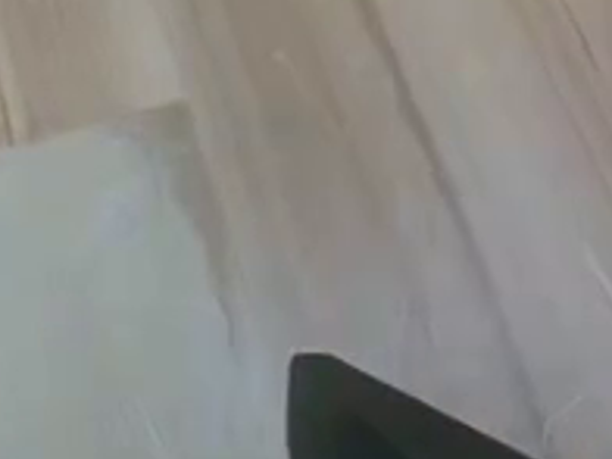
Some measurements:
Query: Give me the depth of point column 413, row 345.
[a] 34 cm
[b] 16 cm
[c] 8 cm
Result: [b] 16 cm
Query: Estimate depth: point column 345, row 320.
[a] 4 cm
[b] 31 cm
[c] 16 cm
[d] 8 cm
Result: [c] 16 cm
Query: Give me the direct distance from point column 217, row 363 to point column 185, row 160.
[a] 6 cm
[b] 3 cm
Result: [b] 3 cm
